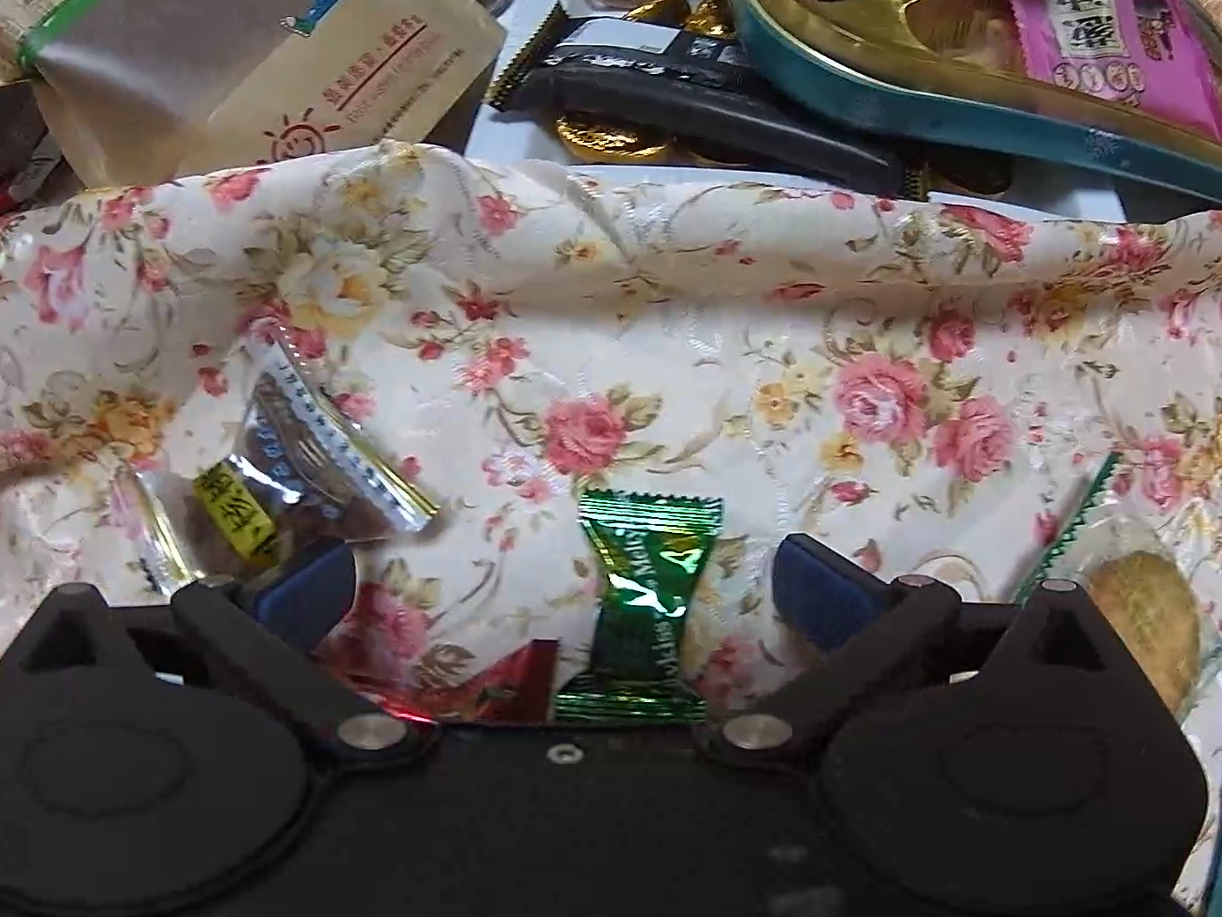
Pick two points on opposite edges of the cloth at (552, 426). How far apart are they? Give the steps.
True size ~ 11.4 cm
Edges: (551, 637), (554, 167)
Size in the image = sqrt((554 - 551)**2 + (637 - 167)**2) = 470 px
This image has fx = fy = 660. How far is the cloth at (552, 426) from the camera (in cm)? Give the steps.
Distance from the camera = focal length * true size / size in the image = 660 * 11.4 / 470 = 16.0 cm
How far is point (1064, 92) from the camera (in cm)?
13.9
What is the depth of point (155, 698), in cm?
5.2
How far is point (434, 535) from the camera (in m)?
0.16
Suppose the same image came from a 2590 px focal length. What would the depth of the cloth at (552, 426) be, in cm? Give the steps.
Distance from the camera = focal length * true size / size in the image = 2590 * 11.4 / 470 = 62.8 cm
